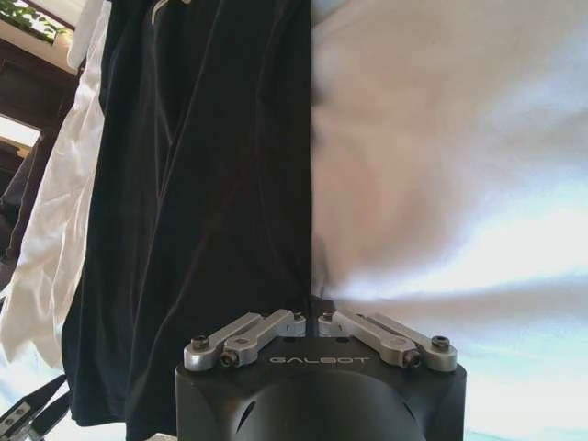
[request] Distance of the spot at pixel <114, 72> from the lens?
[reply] Maybe 19.5in.
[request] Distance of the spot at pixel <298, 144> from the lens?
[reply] Maybe 9.1in.
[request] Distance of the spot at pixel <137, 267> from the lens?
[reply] Maybe 14.0in.
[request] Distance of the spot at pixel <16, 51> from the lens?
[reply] Maybe 160.1in.
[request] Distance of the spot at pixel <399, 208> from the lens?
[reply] Maybe 7.0in.
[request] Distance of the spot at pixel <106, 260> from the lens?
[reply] Maybe 15.5in.
